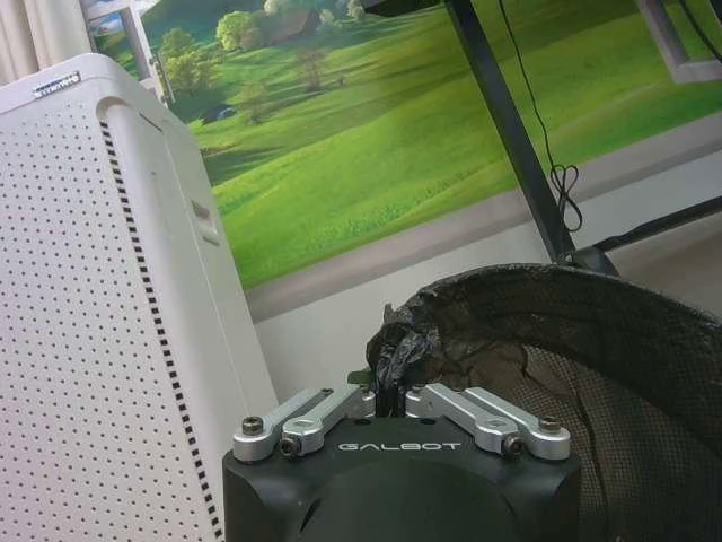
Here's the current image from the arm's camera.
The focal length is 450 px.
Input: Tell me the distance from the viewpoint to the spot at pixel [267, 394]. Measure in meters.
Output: around 0.763 meters
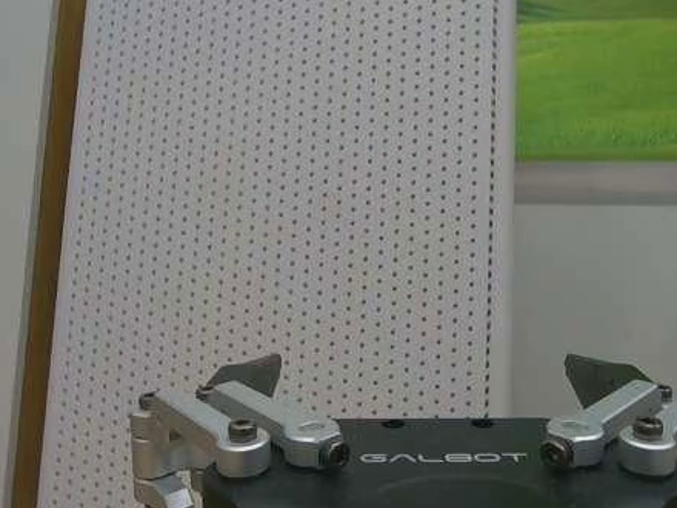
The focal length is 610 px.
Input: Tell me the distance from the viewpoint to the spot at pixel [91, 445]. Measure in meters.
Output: around 0.742 meters
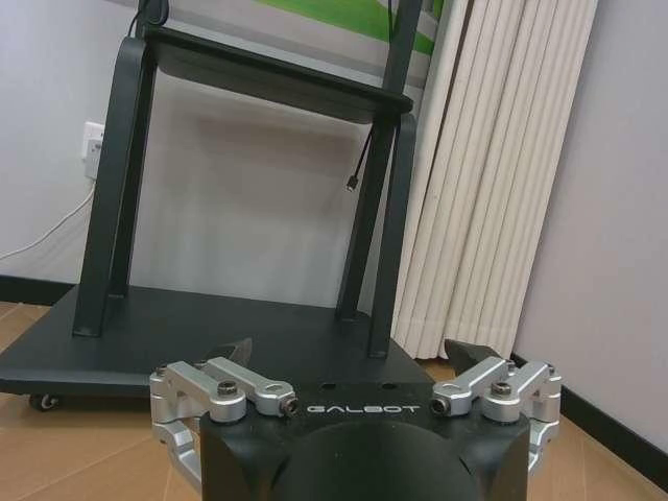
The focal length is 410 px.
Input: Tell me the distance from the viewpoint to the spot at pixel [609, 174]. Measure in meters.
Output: around 0.915 meters
